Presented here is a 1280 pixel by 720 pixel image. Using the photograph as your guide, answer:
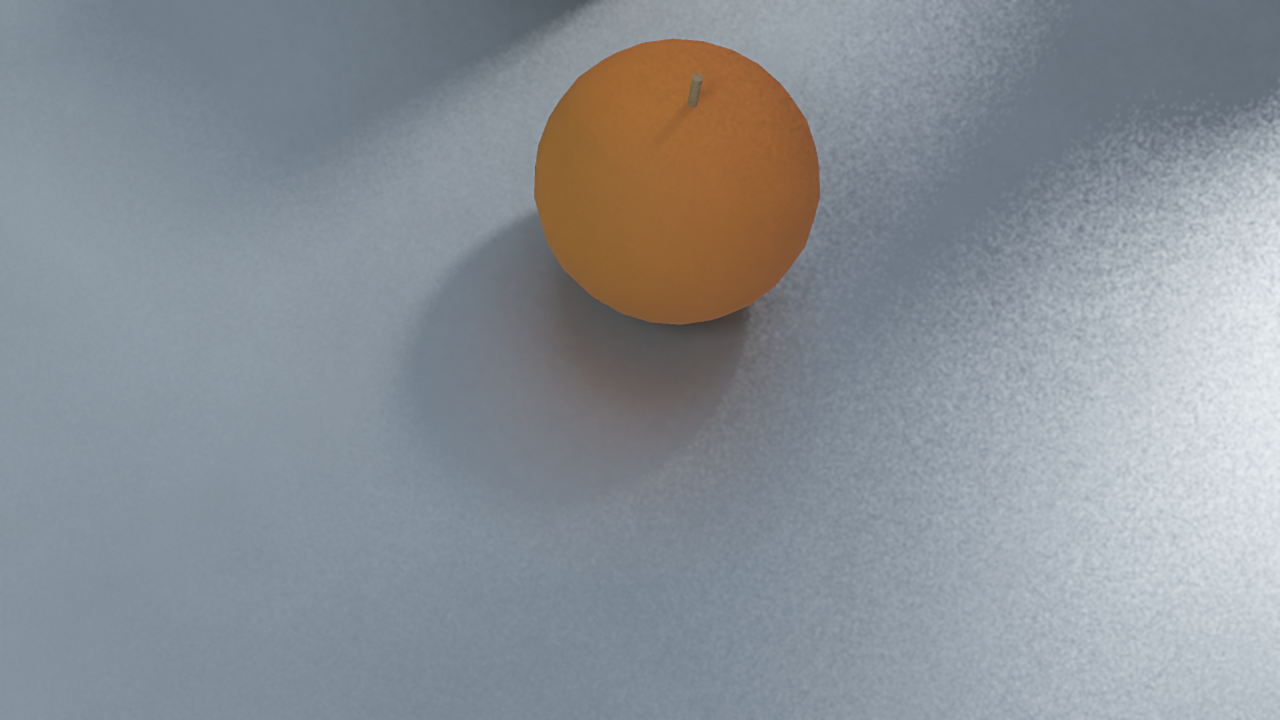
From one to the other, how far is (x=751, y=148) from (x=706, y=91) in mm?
18

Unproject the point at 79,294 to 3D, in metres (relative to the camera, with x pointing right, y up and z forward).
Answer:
(-0.136, 0.016, 0.893)

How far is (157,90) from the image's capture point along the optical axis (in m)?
0.929

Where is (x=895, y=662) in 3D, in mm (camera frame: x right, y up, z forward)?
(60, -71, 862)

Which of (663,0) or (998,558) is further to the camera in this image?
(663,0)

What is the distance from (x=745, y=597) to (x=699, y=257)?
0.266ft

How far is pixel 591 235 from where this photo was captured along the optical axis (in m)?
0.867

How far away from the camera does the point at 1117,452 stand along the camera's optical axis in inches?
35.46

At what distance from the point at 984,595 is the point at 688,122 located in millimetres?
133

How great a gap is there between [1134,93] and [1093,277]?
0.200 ft

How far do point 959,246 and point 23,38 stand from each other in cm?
24.3

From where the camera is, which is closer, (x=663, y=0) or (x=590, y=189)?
(x=590, y=189)

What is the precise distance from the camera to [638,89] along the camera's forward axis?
0.867m

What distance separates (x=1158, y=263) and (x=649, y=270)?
0.478ft

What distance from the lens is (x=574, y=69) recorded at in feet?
3.104

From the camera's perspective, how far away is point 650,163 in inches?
33.80

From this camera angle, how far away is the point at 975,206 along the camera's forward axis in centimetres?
93.6

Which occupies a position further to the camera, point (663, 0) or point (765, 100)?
point (663, 0)

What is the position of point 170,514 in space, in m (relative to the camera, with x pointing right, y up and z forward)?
(-0.110, -0.036, 0.863)

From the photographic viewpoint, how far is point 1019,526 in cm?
88.6

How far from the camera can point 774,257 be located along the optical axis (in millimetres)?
874
